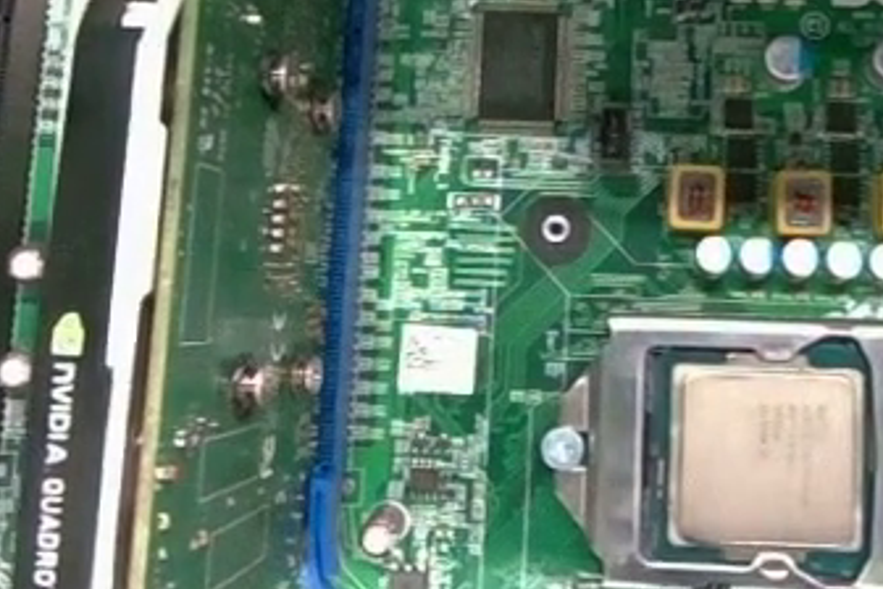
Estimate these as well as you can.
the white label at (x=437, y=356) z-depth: 7.1 inches
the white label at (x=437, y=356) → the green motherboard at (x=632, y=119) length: 2.1 inches
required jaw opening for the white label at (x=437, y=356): 0.5 inches
